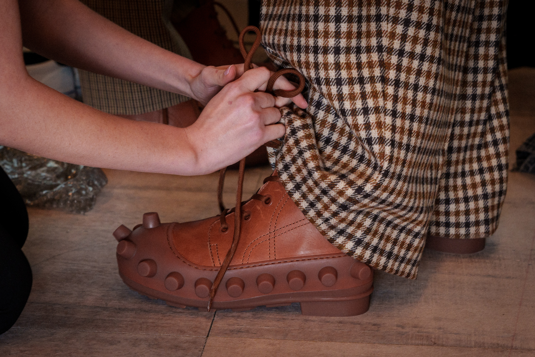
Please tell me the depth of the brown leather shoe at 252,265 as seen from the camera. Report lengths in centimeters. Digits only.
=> 81.5
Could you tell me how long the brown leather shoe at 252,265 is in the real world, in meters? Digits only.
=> 0.300
